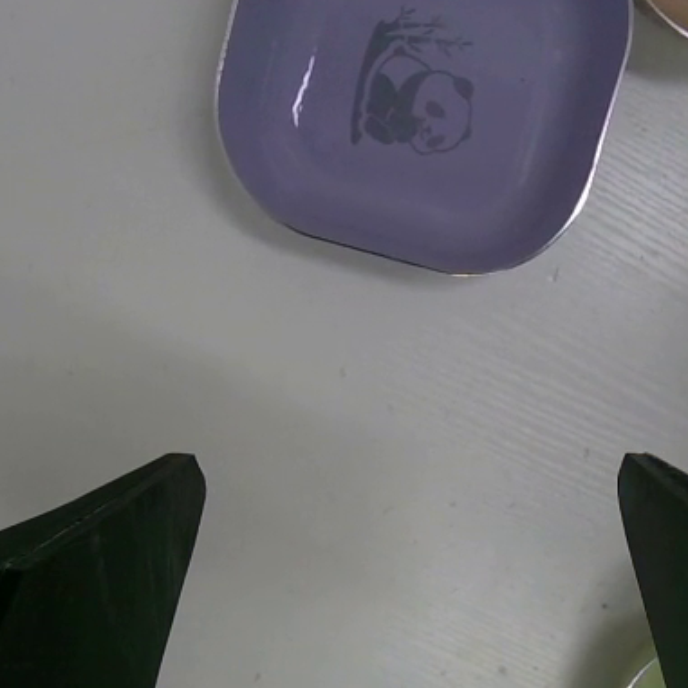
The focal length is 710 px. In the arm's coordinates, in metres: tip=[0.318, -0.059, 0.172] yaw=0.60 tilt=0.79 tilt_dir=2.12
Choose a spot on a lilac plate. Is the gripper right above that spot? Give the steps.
Lilac plate: at (416, 96)
Where the gripper would land: (404, 392)
Gap right in the picture ≈ 0.006 m
Gap up in the picture ≈ 0.122 m
Picture right, in the arm's axes = (cos(yaw), sin(yaw)) = (cos(0.60), sin(0.60)) = (0.825, 0.565)
Picture up, in the arm's axes = (-sin(yaw), cos(yaw)) = (-0.565, 0.825)
Move = gap right · picture right + gap up · picture up = 0.006 · (0.825, 0.565) + 0.122 · (-0.565, 0.825) = (-0.064, 0.104) m
New position = tip + move = (0.318, -0.059) + (-0.064, 0.104) = (0.254, 0.045) m
Length of the move = √((-0.064)² + 0.104²) = 0.122 m
Lined up (within 0.02 m)? 0.122 ≥ 0.02, so no
